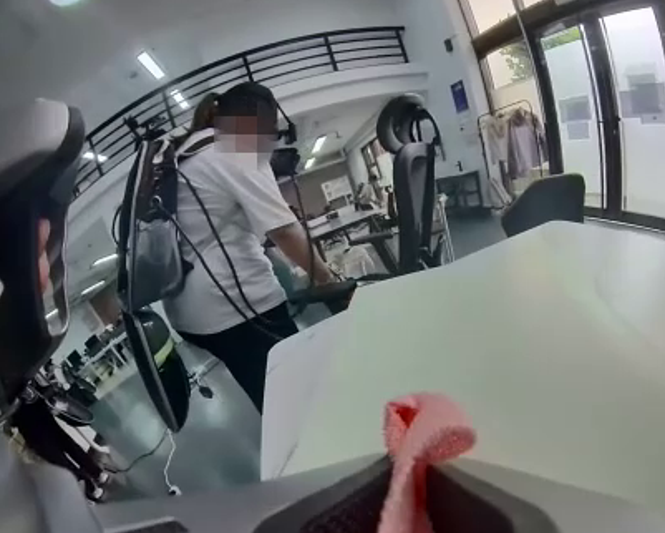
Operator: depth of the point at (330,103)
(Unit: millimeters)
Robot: Looks like 3909 mm.
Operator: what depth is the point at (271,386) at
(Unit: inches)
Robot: Estimated at 13.7 in.
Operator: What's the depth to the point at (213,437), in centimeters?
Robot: I'd estimate 156.6 cm.
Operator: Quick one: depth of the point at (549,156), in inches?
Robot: Roughly 98.2 in.
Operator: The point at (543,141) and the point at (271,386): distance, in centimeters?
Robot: approx 383.1 cm
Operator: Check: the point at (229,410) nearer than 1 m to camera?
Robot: no
